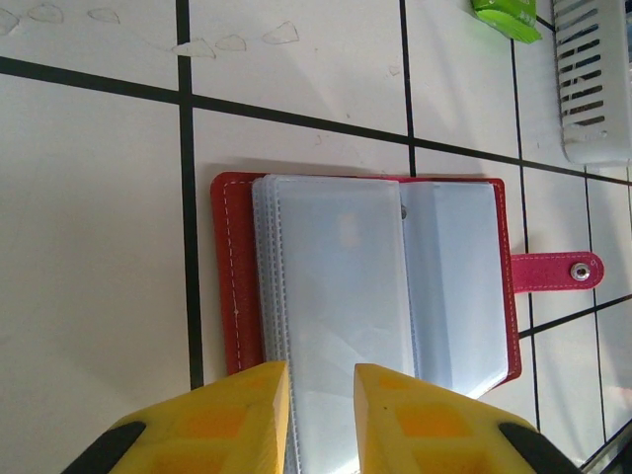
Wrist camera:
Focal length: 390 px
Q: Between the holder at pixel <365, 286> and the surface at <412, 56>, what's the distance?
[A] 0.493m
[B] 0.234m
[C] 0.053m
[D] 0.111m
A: D
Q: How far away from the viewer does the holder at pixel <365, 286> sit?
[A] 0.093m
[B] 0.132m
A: B
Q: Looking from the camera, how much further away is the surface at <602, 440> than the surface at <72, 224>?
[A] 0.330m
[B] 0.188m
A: B
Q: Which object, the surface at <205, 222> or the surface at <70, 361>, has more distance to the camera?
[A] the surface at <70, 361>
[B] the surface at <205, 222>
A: B
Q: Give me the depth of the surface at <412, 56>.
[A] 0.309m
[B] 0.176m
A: B
